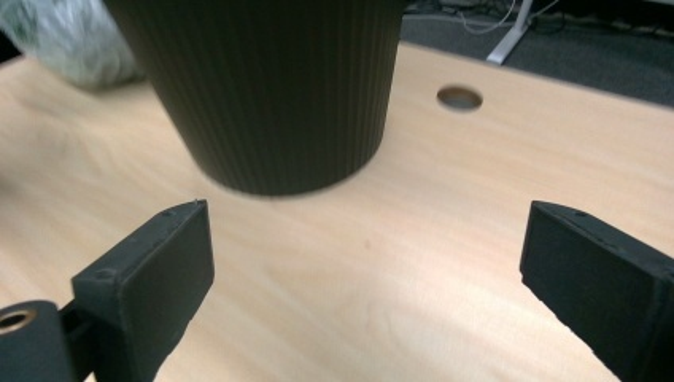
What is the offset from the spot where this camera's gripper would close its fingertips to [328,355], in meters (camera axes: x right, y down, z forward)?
(-0.014, 0.094, 0.101)

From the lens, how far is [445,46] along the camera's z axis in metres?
1.662

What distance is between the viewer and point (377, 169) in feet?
1.031

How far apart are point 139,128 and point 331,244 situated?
0.253m

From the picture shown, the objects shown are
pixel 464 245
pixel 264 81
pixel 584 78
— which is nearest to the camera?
pixel 264 81

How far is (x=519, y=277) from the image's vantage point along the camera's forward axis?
0.794ft

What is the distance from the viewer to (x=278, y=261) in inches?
10.10

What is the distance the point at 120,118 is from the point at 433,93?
34.9cm

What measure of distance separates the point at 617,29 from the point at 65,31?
2.250m

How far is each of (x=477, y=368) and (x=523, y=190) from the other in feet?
0.518

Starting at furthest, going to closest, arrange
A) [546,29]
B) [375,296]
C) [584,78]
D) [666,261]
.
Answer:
[546,29]
[584,78]
[375,296]
[666,261]

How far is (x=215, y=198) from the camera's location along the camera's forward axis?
0.298 metres

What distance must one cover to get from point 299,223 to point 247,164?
62 millimetres

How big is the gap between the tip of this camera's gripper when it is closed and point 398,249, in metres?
0.157

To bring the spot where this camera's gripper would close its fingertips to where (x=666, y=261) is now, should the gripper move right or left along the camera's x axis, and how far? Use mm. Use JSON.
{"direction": "right", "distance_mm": 52}

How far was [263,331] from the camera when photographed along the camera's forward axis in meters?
0.224

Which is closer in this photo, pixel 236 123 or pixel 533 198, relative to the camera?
pixel 236 123

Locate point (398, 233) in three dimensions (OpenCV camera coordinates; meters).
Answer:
(0.049, 0.032, 0.269)

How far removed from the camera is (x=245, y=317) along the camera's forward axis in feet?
0.755

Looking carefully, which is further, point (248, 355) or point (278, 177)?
point (278, 177)

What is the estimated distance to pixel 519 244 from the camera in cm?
25.9

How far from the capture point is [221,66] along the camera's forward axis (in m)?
0.200

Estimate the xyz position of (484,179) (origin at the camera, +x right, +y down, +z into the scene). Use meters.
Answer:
(0.131, -0.011, 0.303)

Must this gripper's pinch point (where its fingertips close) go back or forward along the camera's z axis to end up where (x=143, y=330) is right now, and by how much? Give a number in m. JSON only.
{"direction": "back", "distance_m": 0.050}

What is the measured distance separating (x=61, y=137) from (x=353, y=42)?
1.105ft

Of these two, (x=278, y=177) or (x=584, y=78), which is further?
(x=584, y=78)

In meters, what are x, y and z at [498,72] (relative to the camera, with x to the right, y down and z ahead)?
(0.196, -0.143, 0.412)
